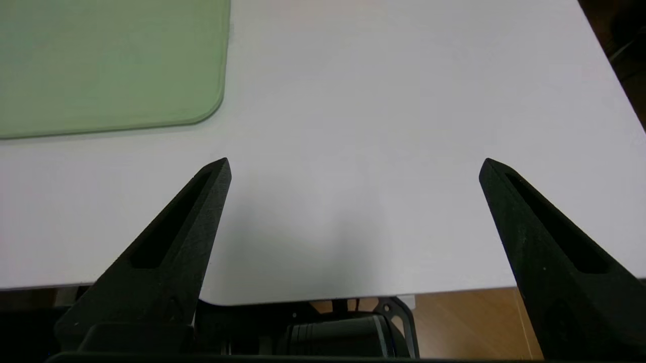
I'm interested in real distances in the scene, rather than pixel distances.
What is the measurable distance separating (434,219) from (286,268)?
0.128m

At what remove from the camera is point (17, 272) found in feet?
0.885

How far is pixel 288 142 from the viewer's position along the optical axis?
307mm

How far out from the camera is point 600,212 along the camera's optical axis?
0.882ft

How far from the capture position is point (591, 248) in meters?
0.078

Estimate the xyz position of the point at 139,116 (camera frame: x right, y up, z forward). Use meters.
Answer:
(-0.185, 0.067, 0.323)

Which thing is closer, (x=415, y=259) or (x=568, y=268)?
(x=568, y=268)

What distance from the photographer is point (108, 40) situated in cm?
36.3

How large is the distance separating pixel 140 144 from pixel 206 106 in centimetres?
7.2

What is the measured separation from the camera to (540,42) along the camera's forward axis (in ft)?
1.125

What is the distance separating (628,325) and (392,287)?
199 millimetres

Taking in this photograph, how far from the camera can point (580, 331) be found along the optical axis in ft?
0.223

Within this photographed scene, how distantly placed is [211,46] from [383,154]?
0.222 m

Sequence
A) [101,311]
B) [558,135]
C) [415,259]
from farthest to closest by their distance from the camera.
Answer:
[558,135], [415,259], [101,311]

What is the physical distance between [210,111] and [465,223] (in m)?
0.258

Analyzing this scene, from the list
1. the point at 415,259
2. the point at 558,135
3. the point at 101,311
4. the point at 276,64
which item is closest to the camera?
the point at 101,311

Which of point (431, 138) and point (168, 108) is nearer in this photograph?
point (431, 138)

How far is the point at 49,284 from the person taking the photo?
26.5cm

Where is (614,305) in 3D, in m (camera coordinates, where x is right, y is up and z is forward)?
(0.057, -0.024, 0.065)

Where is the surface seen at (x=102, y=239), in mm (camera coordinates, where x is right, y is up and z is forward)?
(-191, -48, 277)

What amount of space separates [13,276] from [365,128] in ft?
1.065

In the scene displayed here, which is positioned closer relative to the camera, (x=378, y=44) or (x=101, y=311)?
(x=101, y=311)

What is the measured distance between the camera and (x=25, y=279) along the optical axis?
26.7cm
